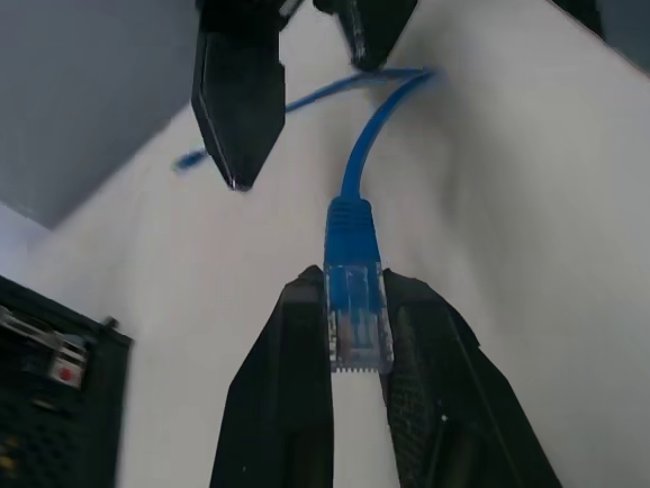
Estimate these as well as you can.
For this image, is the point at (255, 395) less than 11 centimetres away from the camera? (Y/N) Y.
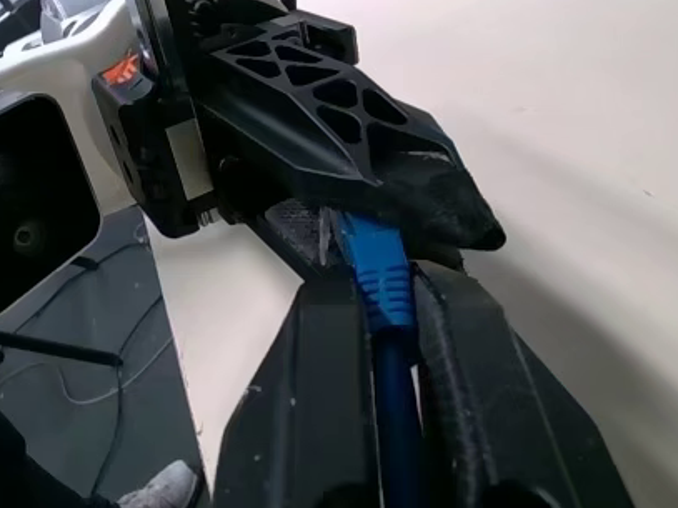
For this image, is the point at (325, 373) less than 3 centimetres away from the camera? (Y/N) N.
